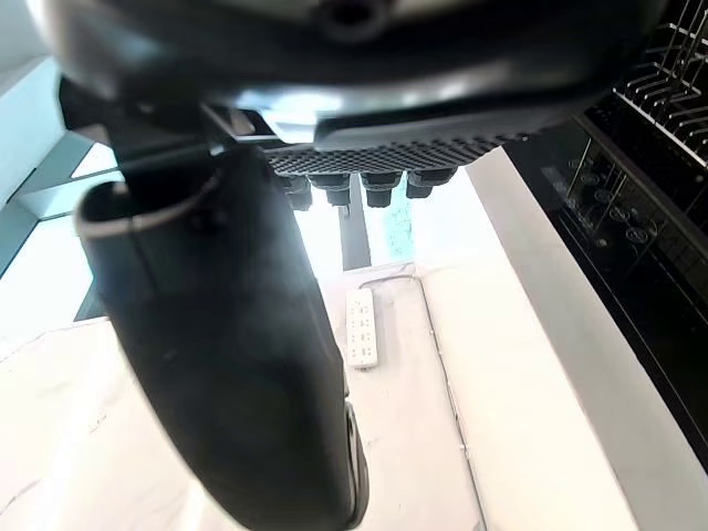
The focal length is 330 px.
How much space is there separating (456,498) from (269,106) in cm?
72.4

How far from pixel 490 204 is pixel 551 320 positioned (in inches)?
4.01

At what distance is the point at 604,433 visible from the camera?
0.16 meters

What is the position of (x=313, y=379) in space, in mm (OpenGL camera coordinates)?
(-9, -21, -65)

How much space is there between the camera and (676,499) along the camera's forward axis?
14.1 centimetres

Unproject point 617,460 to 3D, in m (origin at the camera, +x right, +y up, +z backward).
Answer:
(0.117, -0.086, -0.150)

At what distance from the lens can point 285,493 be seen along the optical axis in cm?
6.5

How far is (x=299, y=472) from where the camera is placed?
6.5cm

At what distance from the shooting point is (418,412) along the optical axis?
2.295 feet

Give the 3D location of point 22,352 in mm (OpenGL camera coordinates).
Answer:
(-1114, -267, -1079)

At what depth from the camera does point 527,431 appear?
0.19 metres

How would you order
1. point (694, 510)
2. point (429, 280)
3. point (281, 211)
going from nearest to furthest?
point (281, 211)
point (694, 510)
point (429, 280)

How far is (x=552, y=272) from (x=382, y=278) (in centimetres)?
71.5

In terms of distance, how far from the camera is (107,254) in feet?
0.15

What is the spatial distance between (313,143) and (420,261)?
86.6 centimetres

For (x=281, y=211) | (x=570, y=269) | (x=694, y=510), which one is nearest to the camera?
(x=281, y=211)

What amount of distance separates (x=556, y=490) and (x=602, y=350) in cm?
7.9

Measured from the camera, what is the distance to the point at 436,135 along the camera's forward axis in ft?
0.20

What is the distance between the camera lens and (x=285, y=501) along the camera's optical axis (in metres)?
0.07

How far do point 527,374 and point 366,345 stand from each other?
62.6cm

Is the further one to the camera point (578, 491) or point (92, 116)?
point (578, 491)

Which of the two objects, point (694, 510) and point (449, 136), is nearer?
point (449, 136)

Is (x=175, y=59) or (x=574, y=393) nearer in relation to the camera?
(x=175, y=59)
